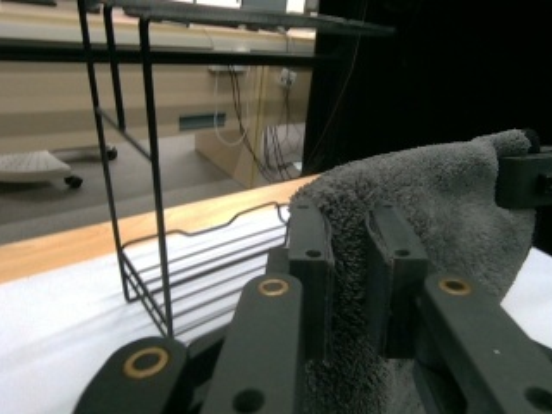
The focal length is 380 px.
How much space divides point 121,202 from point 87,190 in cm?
18.6

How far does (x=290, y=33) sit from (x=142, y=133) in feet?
2.600

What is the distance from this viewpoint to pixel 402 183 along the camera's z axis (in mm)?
114

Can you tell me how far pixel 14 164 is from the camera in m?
1.658

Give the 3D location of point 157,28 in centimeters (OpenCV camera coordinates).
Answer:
(-40.9, -62.4, 133.7)

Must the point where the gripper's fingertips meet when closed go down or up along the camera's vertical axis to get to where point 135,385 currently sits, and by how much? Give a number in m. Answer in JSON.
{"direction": "down", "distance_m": 0.017}

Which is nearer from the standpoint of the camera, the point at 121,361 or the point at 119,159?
the point at 121,361

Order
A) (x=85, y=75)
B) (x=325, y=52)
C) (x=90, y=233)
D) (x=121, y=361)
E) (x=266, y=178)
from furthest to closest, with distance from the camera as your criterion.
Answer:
1. (x=266, y=178)
2. (x=325, y=52)
3. (x=85, y=75)
4. (x=90, y=233)
5. (x=121, y=361)

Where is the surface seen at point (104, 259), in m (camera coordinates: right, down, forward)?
(-0.186, 0.057, 0.422)

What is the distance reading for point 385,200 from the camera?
105mm

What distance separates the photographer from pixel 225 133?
5.658 ft

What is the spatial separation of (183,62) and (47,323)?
3.041 ft

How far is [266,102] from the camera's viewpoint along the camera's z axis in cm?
174.8

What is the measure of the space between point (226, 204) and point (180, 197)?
1.266 m

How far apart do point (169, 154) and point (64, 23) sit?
1.077 meters

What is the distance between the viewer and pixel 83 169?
1.914 meters

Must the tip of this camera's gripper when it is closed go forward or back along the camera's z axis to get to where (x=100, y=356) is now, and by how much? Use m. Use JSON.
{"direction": "forward", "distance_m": 0.206}

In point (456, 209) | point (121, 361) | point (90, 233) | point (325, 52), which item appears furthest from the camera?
point (325, 52)

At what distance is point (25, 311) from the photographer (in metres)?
0.351

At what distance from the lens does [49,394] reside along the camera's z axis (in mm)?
287

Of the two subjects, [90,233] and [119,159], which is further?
[119,159]

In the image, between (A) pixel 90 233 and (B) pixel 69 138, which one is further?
(B) pixel 69 138

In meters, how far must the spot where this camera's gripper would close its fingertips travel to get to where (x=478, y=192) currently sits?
0.083

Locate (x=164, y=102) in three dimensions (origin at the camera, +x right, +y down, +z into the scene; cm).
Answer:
(-42.9, -40.6, 149.1)

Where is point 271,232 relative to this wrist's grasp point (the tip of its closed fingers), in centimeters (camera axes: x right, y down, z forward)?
(-2.3, 2.6, 39.4)

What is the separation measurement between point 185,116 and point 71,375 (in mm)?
1378

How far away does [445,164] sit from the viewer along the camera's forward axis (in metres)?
0.134
